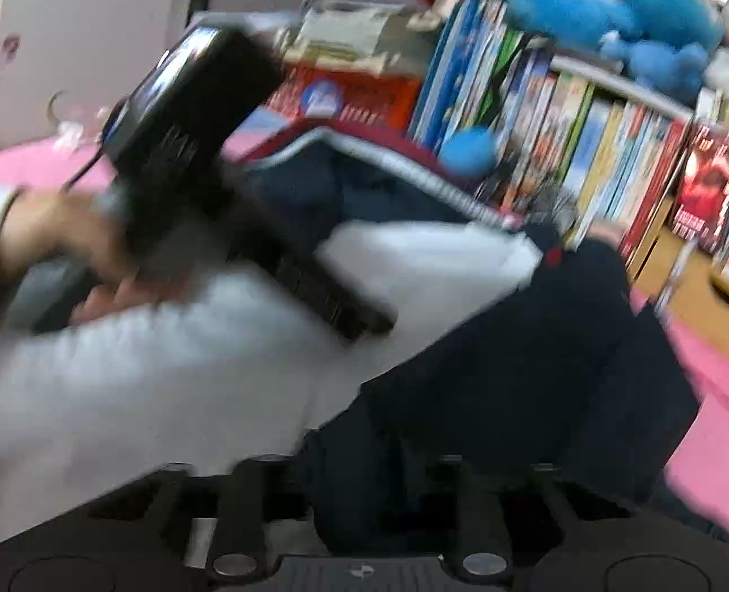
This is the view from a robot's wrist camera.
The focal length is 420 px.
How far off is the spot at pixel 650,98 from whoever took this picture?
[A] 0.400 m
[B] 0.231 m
[A]
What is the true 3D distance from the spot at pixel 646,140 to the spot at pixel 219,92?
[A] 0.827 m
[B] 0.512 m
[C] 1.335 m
[B]
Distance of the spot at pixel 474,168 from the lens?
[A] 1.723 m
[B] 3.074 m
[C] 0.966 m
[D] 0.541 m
[D]
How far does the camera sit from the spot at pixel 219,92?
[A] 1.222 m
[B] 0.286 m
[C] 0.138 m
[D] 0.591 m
[C]
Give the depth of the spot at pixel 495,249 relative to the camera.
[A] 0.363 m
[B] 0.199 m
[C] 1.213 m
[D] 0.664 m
[A]
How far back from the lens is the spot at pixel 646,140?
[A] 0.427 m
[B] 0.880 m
[A]
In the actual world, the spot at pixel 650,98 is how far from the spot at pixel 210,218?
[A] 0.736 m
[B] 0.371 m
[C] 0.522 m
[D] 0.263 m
[C]
